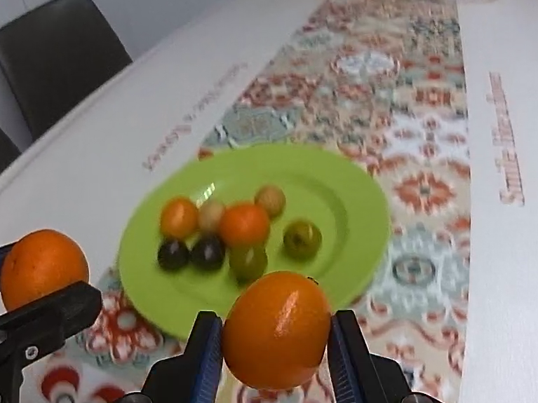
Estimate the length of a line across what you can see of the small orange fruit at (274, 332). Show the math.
Physical size ≈ 3.5 cm
Edges: (260, 388), (291, 272)
Size in pixels = sqrt((291 - 260)^2 + (388 - 272)^2) = 120 px
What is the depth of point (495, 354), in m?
0.240
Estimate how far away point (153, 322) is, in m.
0.279
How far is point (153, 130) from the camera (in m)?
0.531
